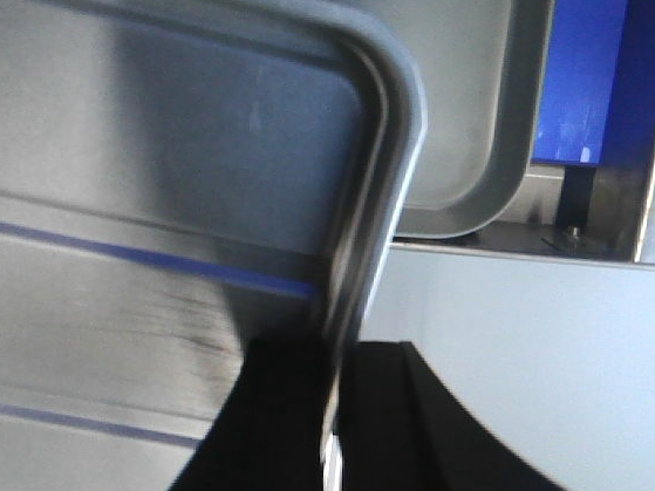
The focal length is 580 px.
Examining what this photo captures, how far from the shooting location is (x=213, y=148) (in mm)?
115

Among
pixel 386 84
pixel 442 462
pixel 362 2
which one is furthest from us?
pixel 362 2

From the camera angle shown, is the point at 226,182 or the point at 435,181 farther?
the point at 435,181

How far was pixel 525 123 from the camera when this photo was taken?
9.37 inches

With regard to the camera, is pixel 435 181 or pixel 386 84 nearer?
pixel 386 84

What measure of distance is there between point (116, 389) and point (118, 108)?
0.217ft

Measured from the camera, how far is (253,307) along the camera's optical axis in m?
0.12

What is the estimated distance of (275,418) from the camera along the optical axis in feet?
0.29

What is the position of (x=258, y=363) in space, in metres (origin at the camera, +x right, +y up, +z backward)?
(-0.012, -0.021, -0.103)

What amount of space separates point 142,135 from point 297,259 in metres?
0.04

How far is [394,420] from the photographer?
0.09 meters

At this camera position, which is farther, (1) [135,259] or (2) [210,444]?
(1) [135,259]

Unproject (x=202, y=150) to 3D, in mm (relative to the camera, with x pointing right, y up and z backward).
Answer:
(-25, 19, -116)

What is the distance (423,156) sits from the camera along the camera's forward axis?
0.811 feet

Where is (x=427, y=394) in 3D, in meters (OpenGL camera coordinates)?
(0.015, -0.023, -0.091)

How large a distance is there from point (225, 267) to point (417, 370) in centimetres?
4.7

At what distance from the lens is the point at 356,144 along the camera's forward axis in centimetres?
11.3

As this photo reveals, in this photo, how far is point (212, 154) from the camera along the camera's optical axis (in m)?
0.12

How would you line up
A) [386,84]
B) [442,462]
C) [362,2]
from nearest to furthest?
[442,462] → [386,84] → [362,2]

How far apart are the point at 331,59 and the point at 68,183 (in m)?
0.06

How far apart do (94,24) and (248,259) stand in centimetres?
5.5

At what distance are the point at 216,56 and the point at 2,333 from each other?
0.08 metres

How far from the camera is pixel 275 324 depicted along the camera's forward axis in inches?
4.83
